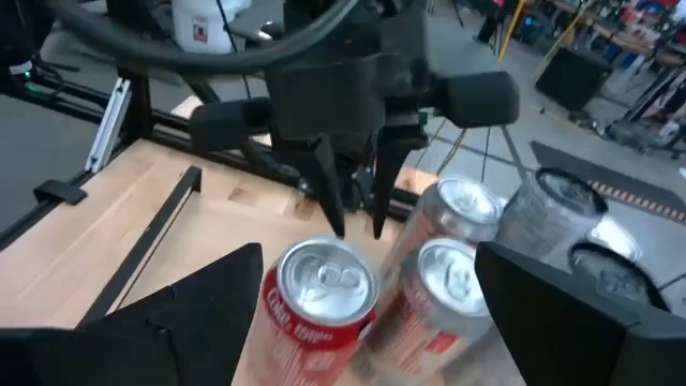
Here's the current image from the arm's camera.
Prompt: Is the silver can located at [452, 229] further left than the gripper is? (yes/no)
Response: No

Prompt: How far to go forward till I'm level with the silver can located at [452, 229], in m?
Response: Looks like 0.131 meters.

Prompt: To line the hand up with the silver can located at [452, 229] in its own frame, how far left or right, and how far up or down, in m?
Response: Move 0.070 meters right and 0.057 meters down.

